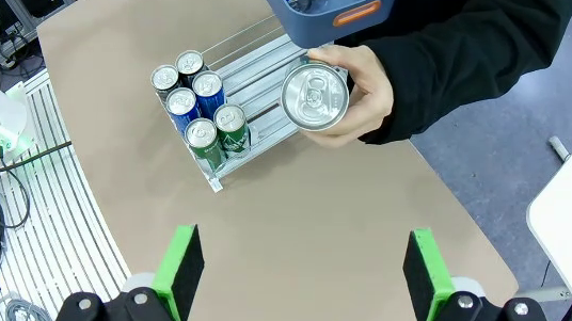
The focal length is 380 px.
Let's figure out how wide the green can at (202, 137) is. Give it in centimetres. Return JSON.
=> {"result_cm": 4.8}
i need the depth for the green can at (202, 137)
Give it in centimetres. Return JSON.
=> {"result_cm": 59.7}
